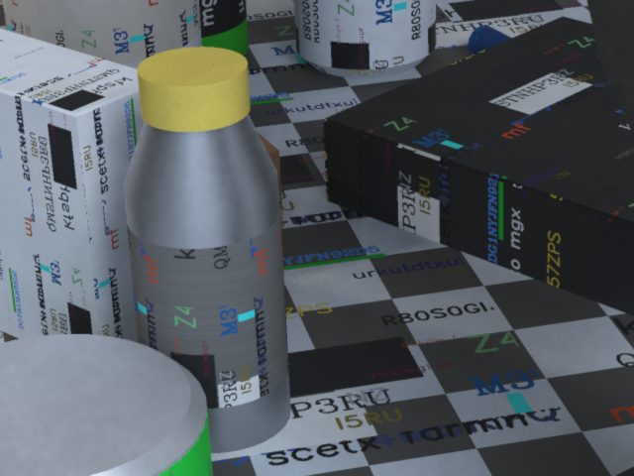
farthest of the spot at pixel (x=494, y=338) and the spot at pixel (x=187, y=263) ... spot at pixel (x=494, y=338)
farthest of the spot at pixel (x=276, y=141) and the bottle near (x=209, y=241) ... spot at pixel (x=276, y=141)
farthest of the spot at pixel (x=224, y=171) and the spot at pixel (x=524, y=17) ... spot at pixel (x=524, y=17)
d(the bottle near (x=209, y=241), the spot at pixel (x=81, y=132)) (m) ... 0.06
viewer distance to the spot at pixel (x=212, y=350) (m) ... 0.52
